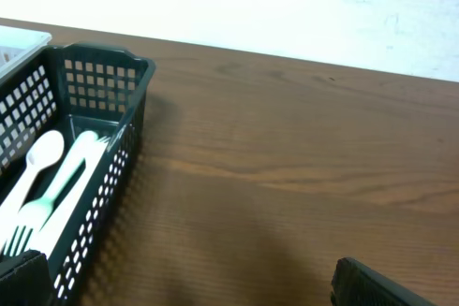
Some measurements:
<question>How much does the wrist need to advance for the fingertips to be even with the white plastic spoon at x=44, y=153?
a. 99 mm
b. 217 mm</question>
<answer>b.</answer>
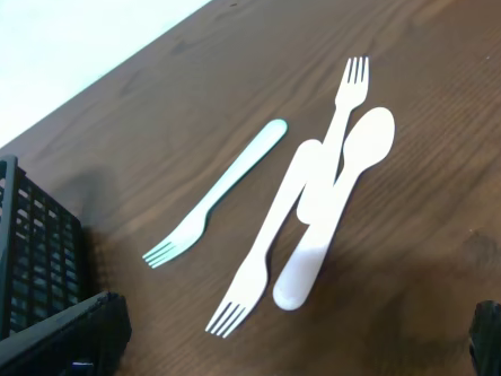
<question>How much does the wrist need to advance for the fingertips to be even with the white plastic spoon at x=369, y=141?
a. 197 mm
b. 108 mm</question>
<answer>a.</answer>
